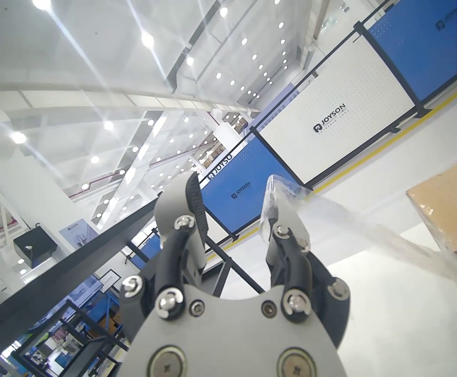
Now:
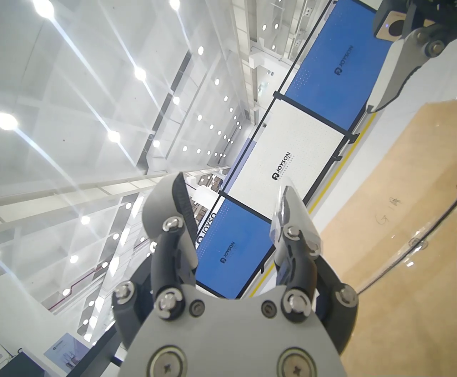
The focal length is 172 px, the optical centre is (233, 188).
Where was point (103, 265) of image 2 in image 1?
[120, 172]
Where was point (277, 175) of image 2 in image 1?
[320, 127]
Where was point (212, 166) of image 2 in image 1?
[241, 105]
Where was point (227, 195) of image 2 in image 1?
[257, 132]
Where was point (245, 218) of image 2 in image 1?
[268, 163]
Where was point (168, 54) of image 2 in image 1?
out of view
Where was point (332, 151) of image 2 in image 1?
[393, 119]
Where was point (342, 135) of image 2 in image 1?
[412, 104]
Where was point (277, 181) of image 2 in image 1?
[318, 134]
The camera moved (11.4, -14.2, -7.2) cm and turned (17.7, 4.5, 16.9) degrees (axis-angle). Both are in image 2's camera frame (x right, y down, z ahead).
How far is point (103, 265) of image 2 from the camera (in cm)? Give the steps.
Match in image 1: (120, 172)
Lens distortion: too large to triangulate
Depth ~ 1082.1 cm
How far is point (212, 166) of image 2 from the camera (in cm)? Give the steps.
Match in image 1: (241, 105)
Lens distortion: small
Corrected for the turn = (241, 105) rotated by (-17.7, -4.5, -16.9) degrees = (212, 166)
Parallax in x = 212 - 212 = 0 px, too small to triangulate
Depth ~ 1450.0 cm
